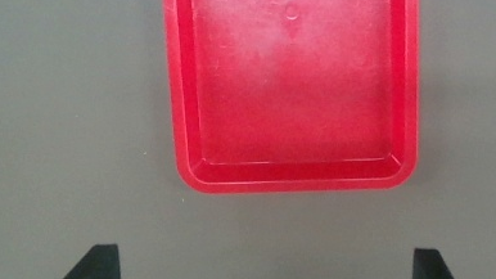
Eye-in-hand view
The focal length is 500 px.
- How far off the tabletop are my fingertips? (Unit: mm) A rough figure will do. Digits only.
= 400
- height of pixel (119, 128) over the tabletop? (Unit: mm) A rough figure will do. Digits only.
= 0
